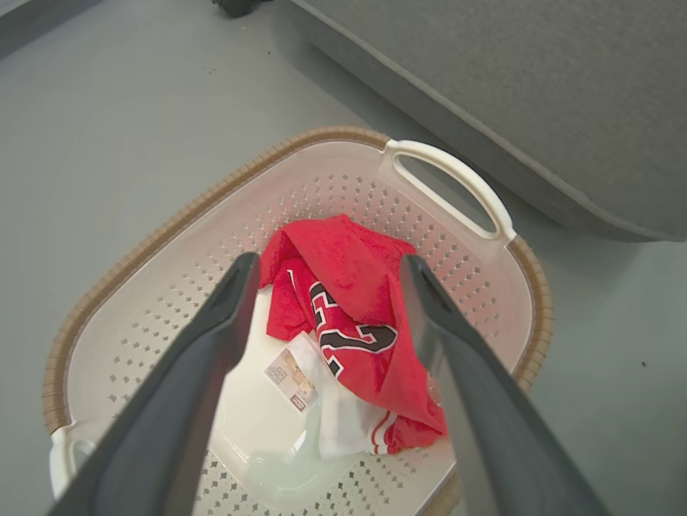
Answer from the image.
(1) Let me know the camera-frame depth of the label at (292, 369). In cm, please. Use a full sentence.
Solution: In camera coordinates, the label at (292, 369) has a depth of 34.8 cm.
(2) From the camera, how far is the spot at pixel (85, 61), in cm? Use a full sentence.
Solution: The estimated depth of the spot at pixel (85, 61) from the camera is 47.8 cm.
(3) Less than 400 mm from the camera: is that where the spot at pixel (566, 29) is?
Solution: yep
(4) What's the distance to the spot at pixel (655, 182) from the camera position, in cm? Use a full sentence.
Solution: The spot at pixel (655, 182) lies at roughly 25.8 cm from the camera.
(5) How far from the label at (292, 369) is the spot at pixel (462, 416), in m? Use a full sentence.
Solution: distance from the spot at pixel (462, 416) to the label at (292, 369) is roughly 0.299 m
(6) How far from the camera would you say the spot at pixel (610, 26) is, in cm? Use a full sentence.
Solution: The z-distance from the camera to the spot at pixel (610, 26) is 21.2 cm.
